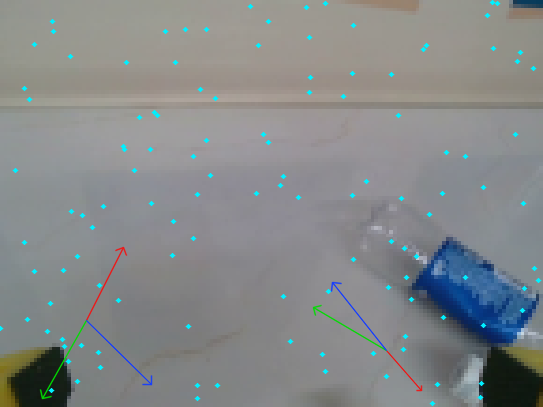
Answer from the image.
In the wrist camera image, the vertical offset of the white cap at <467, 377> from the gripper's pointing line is 0.138 meters down.
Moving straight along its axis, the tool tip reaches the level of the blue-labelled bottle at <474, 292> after 0.181 meters.
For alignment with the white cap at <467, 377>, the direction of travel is right.
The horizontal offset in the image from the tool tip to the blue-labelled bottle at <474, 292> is 0.149 meters to the right.
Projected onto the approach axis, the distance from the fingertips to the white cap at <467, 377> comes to 0.124 meters.
